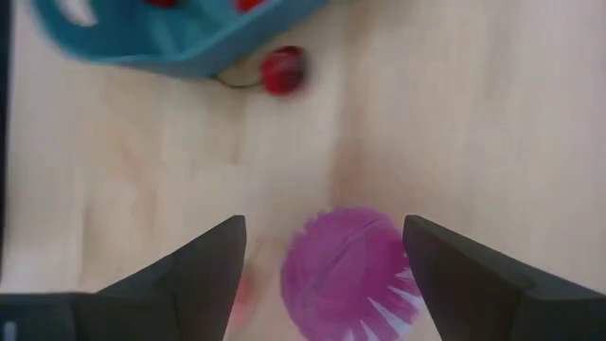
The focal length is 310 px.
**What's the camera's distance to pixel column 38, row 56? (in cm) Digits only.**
17.9

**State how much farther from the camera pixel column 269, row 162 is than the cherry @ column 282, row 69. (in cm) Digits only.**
2.1

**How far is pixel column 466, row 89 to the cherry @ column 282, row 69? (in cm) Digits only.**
8.3

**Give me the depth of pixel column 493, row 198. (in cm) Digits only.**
13.6

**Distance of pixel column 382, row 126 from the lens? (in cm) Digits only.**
14.4

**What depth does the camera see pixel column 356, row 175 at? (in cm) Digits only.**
14.6

